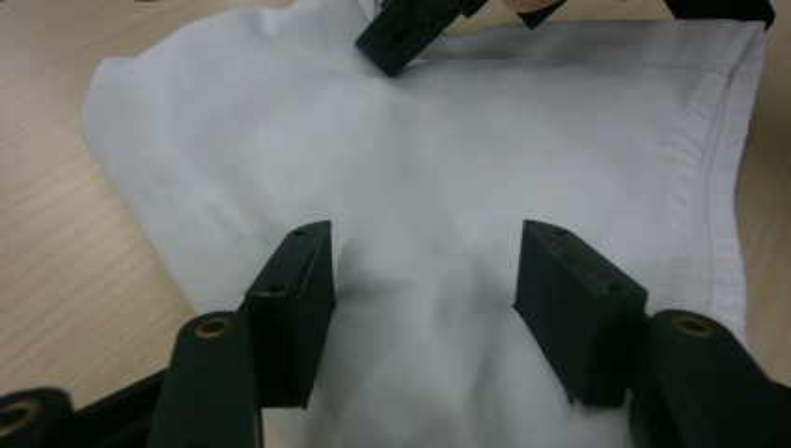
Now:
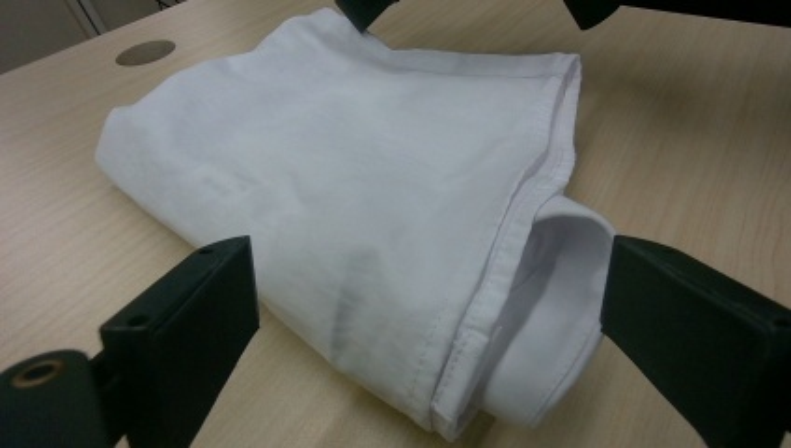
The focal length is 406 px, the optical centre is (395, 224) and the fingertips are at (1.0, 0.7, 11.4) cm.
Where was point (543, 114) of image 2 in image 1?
[695, 134]
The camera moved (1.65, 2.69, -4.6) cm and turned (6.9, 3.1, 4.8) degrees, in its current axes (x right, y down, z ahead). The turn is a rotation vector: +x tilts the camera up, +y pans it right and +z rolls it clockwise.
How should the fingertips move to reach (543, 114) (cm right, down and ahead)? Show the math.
Same point in image 1: (695, 134)
Lens distortion: small
Without the rotation = (695, 134) rotated by (-6.9, -3.1, -4.8) degrees = (650, 164)
Shift in x = 650 − 543 = 107 px
Pixels from centre = 650 − 395 = 255 px
Depth = (focal length × move right − pixels from centre × move ahead) ÷ shift = (406 × 1.65 − 255 × (-4.6)) ÷ 107 = (669.9 − (-1173)) ÷ 107 = 1842.9 ÷ 107 = 17.2 cm
Right of the camera = (x − centre x) × depth ÷ focal length = (543 − 395) × 17.2 ÷ 406 = 6.3 cm
Down from the camera = (y − centre y) × depth ÷ focal length = (114 − 224) × 17.2 ÷ 406 = -4.7 cm
From the fingertips = (right, down, depth) − fingertips = (6.3, -4.7, 17.2) − (1.0, 0.7, 11.4) = (5.3, -5.4, 5.8) cm
Between the fingers? no
